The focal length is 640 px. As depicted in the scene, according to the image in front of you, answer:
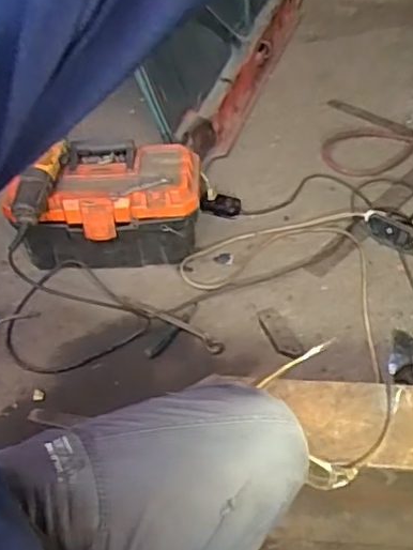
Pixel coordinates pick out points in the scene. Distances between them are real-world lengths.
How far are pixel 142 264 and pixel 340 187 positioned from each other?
1.730ft

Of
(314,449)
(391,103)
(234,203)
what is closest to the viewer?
(314,449)

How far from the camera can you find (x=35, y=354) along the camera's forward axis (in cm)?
124.8

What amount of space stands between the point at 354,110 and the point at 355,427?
118.0cm

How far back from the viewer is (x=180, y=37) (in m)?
1.517

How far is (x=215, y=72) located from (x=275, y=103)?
258 mm

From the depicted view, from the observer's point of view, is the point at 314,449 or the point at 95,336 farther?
the point at 95,336

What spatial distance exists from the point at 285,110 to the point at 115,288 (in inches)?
30.67

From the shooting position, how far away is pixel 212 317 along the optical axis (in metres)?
1.286

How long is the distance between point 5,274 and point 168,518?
91.8 centimetres

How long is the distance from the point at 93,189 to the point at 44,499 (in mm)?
773

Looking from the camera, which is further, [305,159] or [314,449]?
[305,159]

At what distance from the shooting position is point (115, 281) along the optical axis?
1.375 meters

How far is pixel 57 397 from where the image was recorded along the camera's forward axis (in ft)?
3.808

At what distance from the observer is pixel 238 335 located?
4.113ft

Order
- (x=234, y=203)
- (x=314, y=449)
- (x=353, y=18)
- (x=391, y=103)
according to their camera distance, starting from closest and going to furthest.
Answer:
(x=314, y=449) → (x=234, y=203) → (x=391, y=103) → (x=353, y=18)

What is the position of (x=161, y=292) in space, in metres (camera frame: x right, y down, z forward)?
(-0.096, 0.038, 1.347)

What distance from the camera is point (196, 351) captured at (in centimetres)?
121.6

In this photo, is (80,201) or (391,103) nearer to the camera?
(80,201)

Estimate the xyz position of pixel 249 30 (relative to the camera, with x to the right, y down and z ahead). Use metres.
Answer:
(0.125, -0.699, 1.859)

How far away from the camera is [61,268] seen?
137.6 centimetres

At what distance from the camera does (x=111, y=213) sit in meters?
1.253

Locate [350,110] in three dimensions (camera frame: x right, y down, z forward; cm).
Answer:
(39.8, -45.2, 176.9)
